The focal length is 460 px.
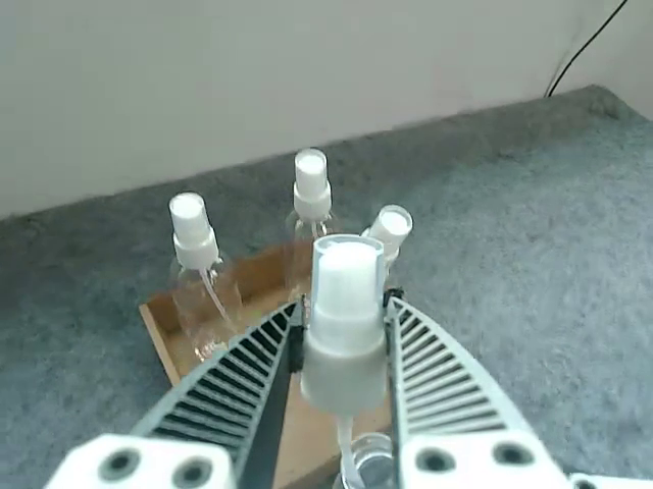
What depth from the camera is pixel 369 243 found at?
0.430 ft

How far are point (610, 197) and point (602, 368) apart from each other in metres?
0.22

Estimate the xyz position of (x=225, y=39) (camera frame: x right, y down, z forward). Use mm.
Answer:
(-86, -176, 399)

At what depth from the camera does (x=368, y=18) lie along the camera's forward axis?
445mm

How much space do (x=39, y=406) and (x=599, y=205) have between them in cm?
51.7

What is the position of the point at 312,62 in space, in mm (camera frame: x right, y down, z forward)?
(-13, -176, 450)

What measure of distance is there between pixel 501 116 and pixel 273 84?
310 mm

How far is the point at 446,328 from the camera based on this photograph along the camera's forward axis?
35.6 centimetres

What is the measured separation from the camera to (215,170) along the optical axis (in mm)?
481

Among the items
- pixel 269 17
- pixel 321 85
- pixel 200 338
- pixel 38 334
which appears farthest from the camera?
pixel 321 85

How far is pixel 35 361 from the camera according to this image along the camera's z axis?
12.60 inches

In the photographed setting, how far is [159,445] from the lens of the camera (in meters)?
0.08

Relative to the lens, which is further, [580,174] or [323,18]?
[580,174]

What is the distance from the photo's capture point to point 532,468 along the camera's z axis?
2.80 inches

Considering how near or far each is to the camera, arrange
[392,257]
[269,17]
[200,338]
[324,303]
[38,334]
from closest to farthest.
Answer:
[324,303] → [392,257] → [200,338] → [38,334] → [269,17]

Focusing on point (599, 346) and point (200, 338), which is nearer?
point (200, 338)

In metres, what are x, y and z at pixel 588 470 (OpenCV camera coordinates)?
(0.164, 0.142, 0.288)

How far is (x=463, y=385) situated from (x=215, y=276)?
7.81 inches

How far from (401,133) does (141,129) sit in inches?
11.45

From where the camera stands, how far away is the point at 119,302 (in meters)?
0.36

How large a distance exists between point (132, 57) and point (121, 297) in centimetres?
19.4

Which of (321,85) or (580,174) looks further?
(580,174)

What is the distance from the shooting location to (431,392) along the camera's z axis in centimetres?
9.5
